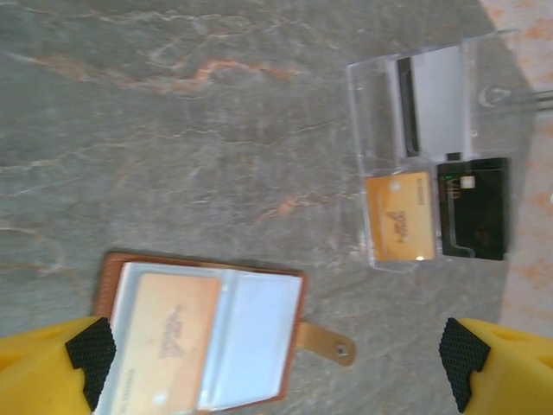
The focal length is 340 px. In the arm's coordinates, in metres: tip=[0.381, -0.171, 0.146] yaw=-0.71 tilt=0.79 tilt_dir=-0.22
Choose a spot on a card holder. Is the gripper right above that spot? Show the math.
Card holder: at (203, 285)
Going straight down, the gripper lands at: (125, 252)
Offset right in the image ~ 0.044 m
Offset up in the image ~ -0.028 m
Image right, in the arm's axes = (cos(yaw), sin(yaw)) = (cos(-0.71), sin(-0.71)) = (0.758, -0.652)
Image up, in the arm's axes = (-sin(yaw), cos(yaw)) = (0.652, 0.758)
Move = offset right * image right + offset up * image up = 0.044 * (0.758, -0.652) + (-0.028) * (0.652, 0.758) = (0.015, -0.050) m
New position = tip + move = (0.381, -0.171) + (0.015, -0.050) = (0.396, -0.221) m
Distance to move = sqrt(0.015**2 + (-0.050)**2) = 0.052 m
Lined up (within 0.02 m)? 0.052 >= 0.02, so no
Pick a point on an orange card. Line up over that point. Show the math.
Orange card: at (399, 216)
Going straight down, the gripper lands at: (125, 252)
Offset right in the image ~ 0.236 m
Offset up in the image ~ 0.000 m
Image right, in the arm's axes = (cos(yaw), sin(yaw)) = (cos(-0.71), sin(-0.71)) = (0.758, -0.652)
Image up, in the arm's axes = (-sin(yaw), cos(yaw)) = (0.652, 0.758)
Move = offset right * image right + offset up * image up = 0.236 * (0.758, -0.652) + 0.000 * (0.652, 0.758) = (0.179, -0.154) m
New position = tip + move = (0.381, -0.171) + (0.179, -0.154) = (0.560, -0.325) m
Distance to move = sqrt(0.179**2 + (-0.154)**2) = 0.236 m
Lined up already (within 0.02 m)? 0.236 >= 0.02, so no
